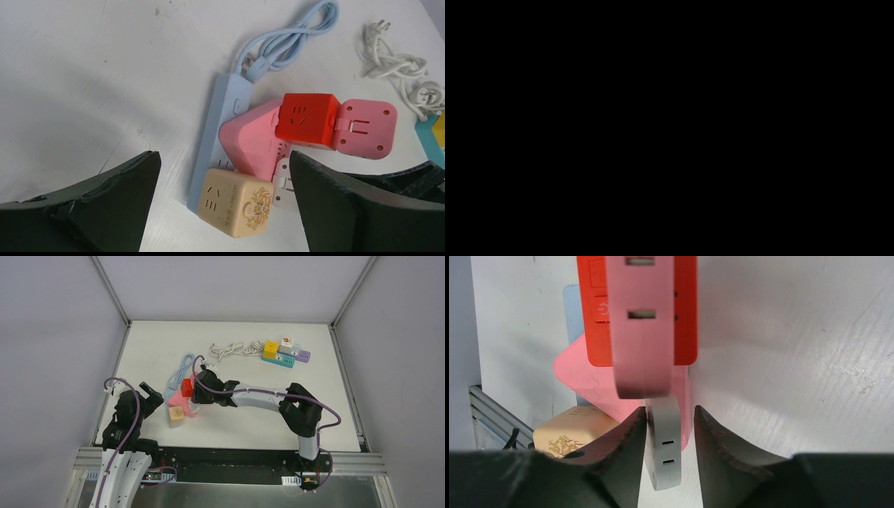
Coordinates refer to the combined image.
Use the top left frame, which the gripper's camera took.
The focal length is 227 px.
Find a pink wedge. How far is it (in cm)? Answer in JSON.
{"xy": [252, 142], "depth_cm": 26.0}
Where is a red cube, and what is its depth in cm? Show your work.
Position in the image: (307, 118)
Opposite edges: (279, 111), (334, 122)
Size in the image = √((334 − 279)² + (122 − 111)²) = 56 px
True size ≈ 6.5 cm
Depth = focal length × true size ÷ size in the image = 227 × 6.5 ÷ 56 = 26.3 cm
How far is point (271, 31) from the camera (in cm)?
31.7
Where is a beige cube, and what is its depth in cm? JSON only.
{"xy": [235, 202], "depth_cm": 21.7}
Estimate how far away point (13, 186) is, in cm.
22.1
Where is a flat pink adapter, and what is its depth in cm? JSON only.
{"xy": [365, 128], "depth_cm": 24.8}
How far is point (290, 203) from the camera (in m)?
0.27
